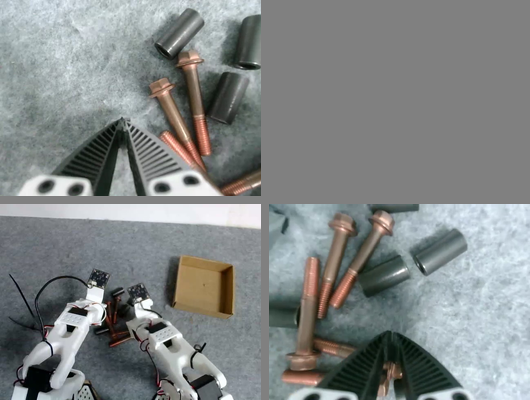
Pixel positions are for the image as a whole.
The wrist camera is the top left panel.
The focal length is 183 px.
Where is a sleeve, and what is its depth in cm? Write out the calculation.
Position in the image: (228, 98)
Endpoints: (218, 121), (237, 73)
Apparent span = sqrt((237 - 218)**2 + (121 - 73)**2) = 52 px
Actual span ~ 3.3 cm
Distance = focal length * actual span / apparent span = 183 * 3.3 / 52 = 11.6 cm
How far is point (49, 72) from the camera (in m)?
0.146
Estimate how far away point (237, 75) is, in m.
0.120
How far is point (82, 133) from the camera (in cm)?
14.1
